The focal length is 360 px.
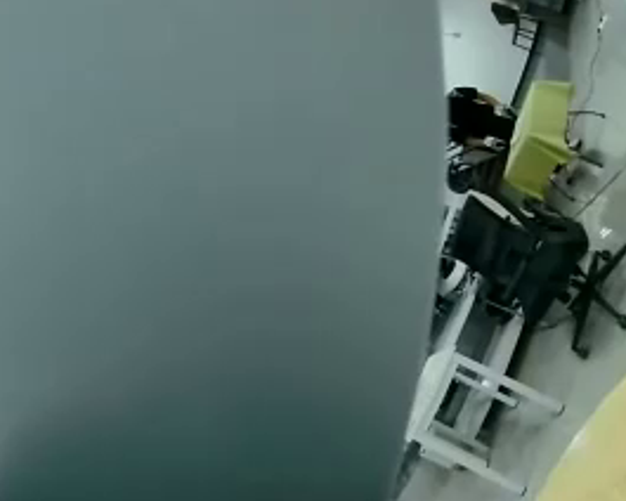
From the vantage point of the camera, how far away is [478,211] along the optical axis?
2.84 meters

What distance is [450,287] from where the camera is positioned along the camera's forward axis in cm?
347.3

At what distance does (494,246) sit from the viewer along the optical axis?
108.66 inches

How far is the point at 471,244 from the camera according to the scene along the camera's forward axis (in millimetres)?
2746

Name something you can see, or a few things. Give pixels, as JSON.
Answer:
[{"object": "folder", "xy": [178, 187]}]

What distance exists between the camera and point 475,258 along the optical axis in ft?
8.91

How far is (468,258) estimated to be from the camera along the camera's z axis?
271.0 cm
